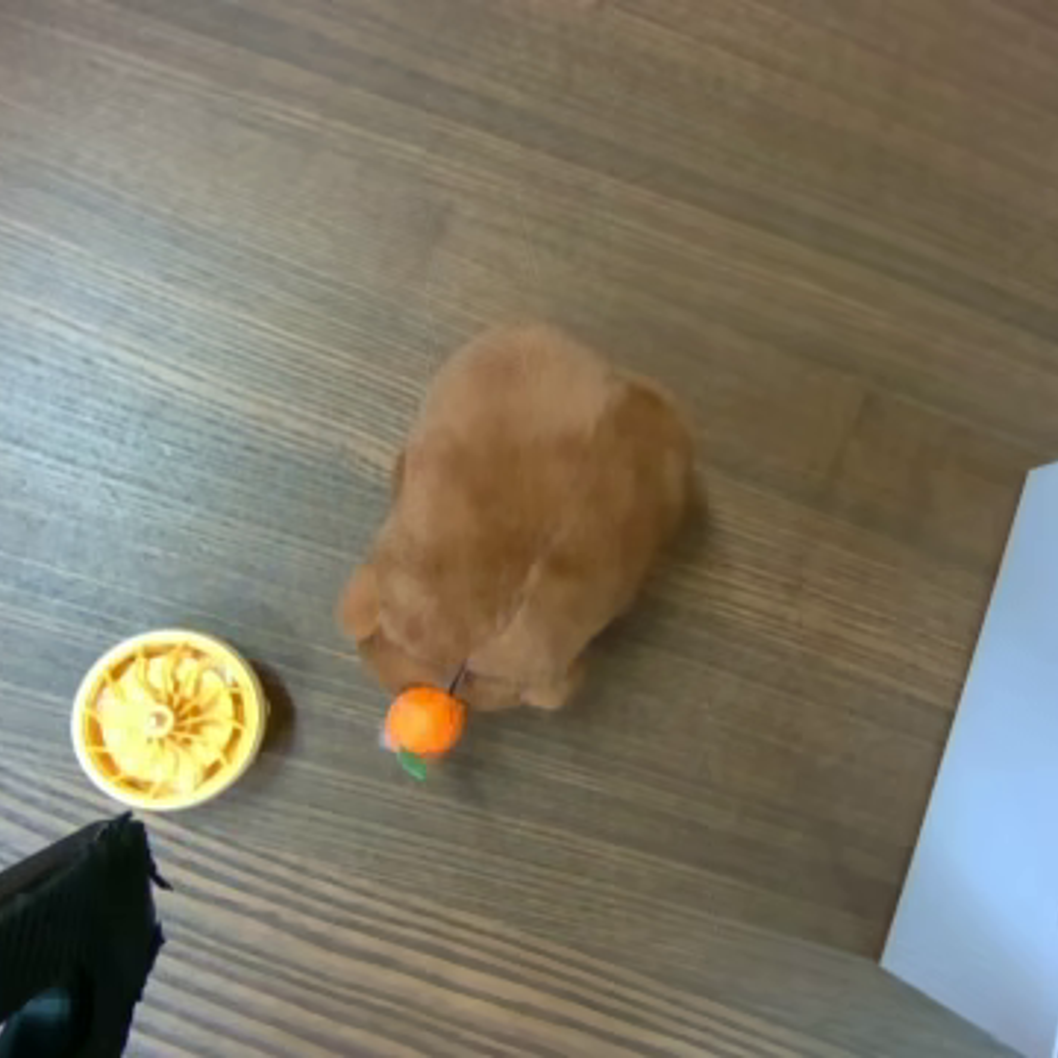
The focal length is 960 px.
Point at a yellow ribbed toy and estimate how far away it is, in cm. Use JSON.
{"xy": [166, 706], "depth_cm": 26.3}
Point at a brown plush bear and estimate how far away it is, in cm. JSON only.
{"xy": [545, 459], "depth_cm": 23.7}
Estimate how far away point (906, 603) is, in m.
0.35
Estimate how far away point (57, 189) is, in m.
0.31
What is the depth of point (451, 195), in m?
0.34
